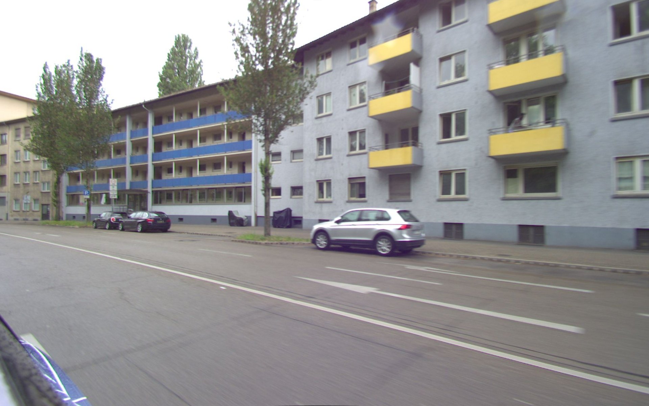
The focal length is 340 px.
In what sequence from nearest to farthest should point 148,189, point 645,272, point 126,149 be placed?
point 645,272, point 148,189, point 126,149

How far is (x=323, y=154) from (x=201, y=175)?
50.0ft

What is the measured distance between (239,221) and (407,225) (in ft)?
59.9

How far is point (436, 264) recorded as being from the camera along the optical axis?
10105 mm

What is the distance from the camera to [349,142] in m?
20.4

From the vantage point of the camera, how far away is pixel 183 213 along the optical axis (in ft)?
103

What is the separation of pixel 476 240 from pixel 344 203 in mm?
7718

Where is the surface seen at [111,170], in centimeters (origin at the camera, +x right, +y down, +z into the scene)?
(-2382, -347, 3852)

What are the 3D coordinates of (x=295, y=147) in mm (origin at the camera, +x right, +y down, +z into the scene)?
(-1807, -3960, 25118)

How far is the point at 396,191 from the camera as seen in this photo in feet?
59.3

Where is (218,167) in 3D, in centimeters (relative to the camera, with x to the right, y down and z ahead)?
(-943, -309, 3155)

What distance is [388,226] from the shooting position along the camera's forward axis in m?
11.2

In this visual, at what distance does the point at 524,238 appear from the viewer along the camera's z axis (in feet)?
46.0

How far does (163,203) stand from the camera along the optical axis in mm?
35048

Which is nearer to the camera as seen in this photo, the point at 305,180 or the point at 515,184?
the point at 515,184

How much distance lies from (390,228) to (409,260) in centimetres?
115

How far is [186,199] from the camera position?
33.3m

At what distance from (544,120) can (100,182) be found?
148 ft

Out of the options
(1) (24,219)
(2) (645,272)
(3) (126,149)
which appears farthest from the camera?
(1) (24,219)

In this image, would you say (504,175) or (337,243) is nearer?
(337,243)

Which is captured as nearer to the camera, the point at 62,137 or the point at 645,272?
the point at 645,272

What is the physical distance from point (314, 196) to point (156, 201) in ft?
76.2

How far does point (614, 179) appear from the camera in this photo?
12.1 metres
